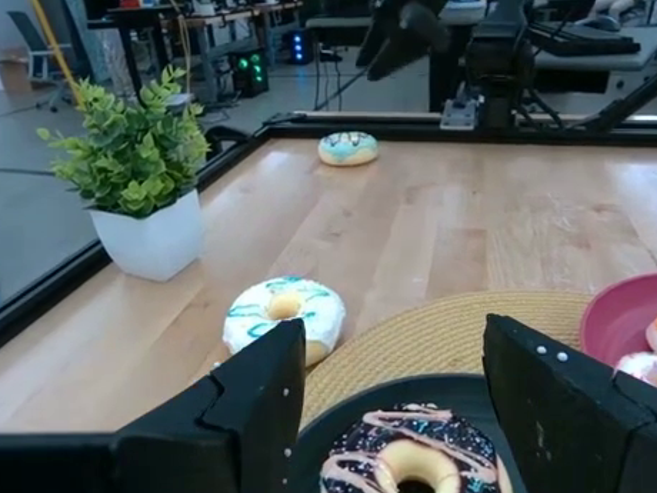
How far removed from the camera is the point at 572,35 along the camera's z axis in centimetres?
91.2

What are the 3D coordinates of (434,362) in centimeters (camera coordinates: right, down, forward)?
(7.2, 7.8, 30.9)

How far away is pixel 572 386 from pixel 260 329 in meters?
0.263

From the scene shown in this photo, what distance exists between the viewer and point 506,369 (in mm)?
90

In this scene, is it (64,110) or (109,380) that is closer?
(109,380)

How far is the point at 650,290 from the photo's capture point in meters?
0.323

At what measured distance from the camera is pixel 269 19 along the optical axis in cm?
484.5

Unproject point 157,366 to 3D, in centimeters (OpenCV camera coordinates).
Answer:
(-12.2, 8.6, 33.5)

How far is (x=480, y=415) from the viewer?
0.254 meters

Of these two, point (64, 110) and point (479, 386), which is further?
point (64, 110)

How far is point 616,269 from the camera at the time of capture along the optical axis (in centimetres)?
38.6

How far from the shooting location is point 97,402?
0.311m

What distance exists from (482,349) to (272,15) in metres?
5.228

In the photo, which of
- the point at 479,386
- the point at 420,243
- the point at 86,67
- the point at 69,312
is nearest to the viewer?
the point at 479,386

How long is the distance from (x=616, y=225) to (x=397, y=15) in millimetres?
309

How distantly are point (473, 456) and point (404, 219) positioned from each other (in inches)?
12.44

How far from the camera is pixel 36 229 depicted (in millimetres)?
2420

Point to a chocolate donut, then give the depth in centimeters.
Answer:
(409, 465), 21.2 centimeters
